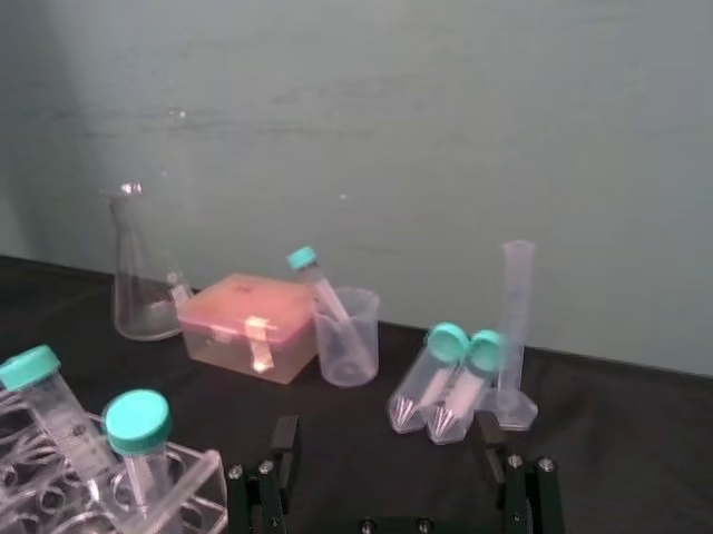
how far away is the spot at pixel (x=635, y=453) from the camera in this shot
29.8cm.
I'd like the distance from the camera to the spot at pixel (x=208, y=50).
74.4cm.
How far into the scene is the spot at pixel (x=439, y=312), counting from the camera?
76.4cm.
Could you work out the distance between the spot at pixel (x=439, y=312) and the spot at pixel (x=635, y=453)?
47.2cm.
